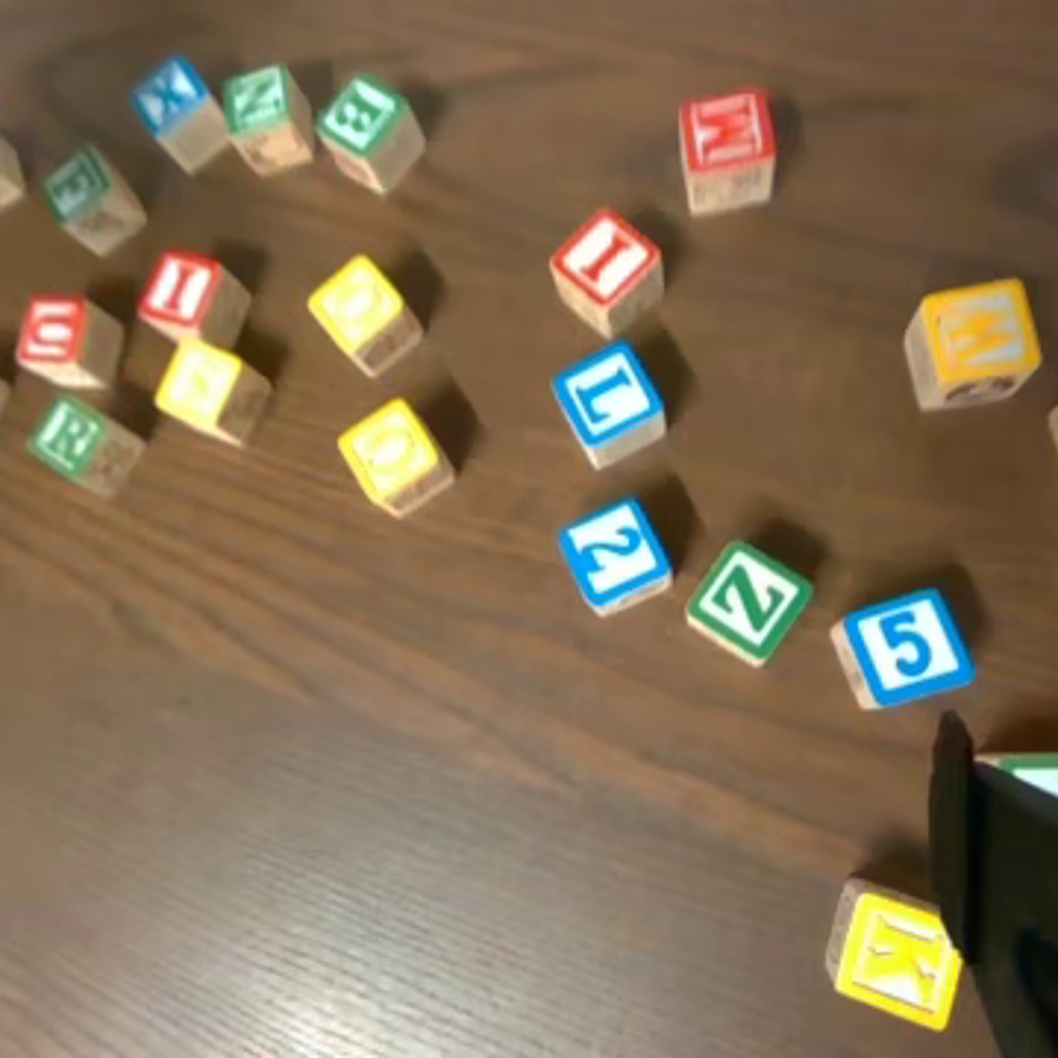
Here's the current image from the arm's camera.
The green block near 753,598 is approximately three centimetres in width.
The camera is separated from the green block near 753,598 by thirty-one centimetres.
